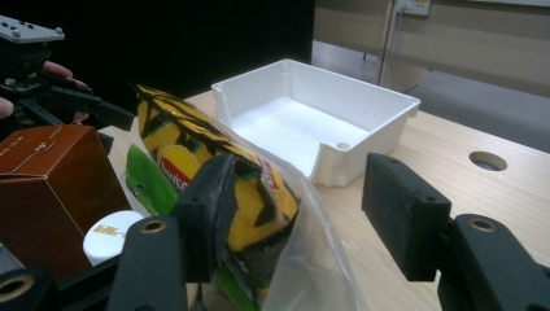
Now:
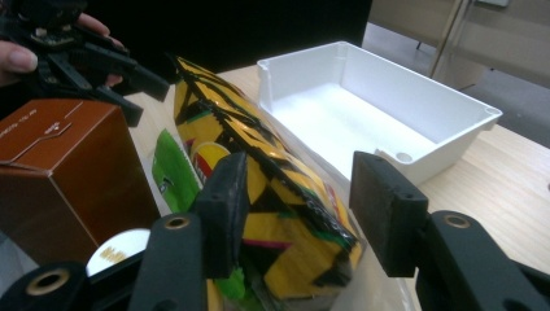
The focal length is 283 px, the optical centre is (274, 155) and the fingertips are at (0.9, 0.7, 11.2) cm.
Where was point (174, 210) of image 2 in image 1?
[149, 209]
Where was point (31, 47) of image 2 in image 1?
[4, 95]
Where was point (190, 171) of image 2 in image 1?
[159, 174]
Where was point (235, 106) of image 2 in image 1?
[188, 115]
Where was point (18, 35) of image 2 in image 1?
out of view
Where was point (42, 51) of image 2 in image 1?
[13, 97]
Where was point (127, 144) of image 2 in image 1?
[104, 158]
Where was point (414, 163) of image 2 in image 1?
[351, 150]
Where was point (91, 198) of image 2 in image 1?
[78, 206]
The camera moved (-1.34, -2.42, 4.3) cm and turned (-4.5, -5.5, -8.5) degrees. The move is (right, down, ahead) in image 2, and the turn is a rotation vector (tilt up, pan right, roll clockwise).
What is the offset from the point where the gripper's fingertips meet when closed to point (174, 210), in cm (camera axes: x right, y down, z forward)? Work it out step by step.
In image 1: (149, 209)
Lens distortion: small
With the camera's turn undone = (149, 209) rotated by (4.5, 5.5, 8.5) degrees = (177, 169)
Shift in y = 169 - 210 = -41 px
Pixels from centre = 169 - 155 = 14 px
Depth = (focal length · move down - pixels from centre · move ahead) / shift = (283 · (-2.42) - 14 · 4.3) / (-41) = (-684.86 - 60.2) / (-41) = -745.06 / (-41) = 18.2 cm
Right of the camera = (x - centre x) · depth / focal length = (174 - 274) · 18.2 / 283 = -6.4 cm
Down from the camera = (y - centre y) · depth / focal length = (210 - 155) · 18.2 / 283 = 3.5 cm
From the fingertips = (right, down, depth) - fingertips = (-6.4, 3.5, 18.2) - (0.9, 0.7, 11.2) = (-7.3, 2.8, 7.0) cm
Between the fingers? no
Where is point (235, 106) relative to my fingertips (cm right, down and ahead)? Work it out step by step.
In image 1: (188, 115)
Lens distortion: small
With the camera's turn undone = (188, 115) rotated by (4.5, 5.5, 8.5) degrees = (224, 83)
Shift in y = 83 - 106 = -23 px
Pixels from centre = 83 - 155 = -72 px
Depth = (focal length · move down - pixels from centre · move ahead) / shift = (283 · (-2.42) - (-72) · 4.3) / (-23) = (-684.86 - (-309.6)) / (-23) = -375.26 / (-23) = 16.3 cm
Right of the camera = (x - centre x) · depth / focal length = (235 - 274) · 16.3 / 283 = -2.2 cm
Down from the camera = (y - centre y) · depth / focal length = (106 - 155) · 16.3 / 283 = -2.8 cm
From the fingertips = (right, down, depth) - fingertips = (-2.2, -2.8, 16.3) - (0.9, 0.7, 11.2) = (-3.1, -3.5, 5.1) cm
Between the fingers? no
